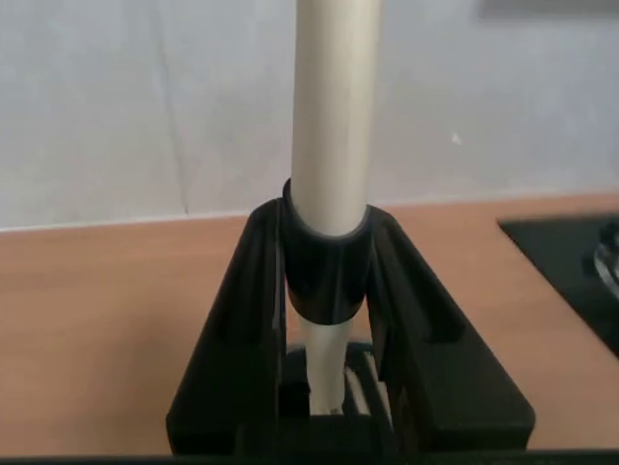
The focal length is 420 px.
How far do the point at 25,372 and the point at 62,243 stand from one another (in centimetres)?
22.2

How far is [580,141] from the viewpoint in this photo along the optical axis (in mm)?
806

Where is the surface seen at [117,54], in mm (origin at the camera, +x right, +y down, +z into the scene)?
(-257, -238, 552)

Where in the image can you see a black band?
(325, 265)

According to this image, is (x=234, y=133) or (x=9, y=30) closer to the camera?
(x=9, y=30)

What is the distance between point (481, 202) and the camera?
782 mm

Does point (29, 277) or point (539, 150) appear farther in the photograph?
point (539, 150)

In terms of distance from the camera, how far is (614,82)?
73.6 cm

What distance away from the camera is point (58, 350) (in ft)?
1.474

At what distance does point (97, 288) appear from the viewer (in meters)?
0.529

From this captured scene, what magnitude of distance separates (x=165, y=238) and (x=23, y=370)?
25.8 centimetres

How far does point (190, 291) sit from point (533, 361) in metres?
0.423

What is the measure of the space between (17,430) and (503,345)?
525mm

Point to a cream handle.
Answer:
(334, 103)

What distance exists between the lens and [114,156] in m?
0.640

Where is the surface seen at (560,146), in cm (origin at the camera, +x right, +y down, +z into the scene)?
(47.1, -16.1, 80.4)

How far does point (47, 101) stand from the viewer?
57.0 cm

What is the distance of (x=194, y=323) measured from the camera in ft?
1.646

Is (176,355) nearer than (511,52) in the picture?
Yes
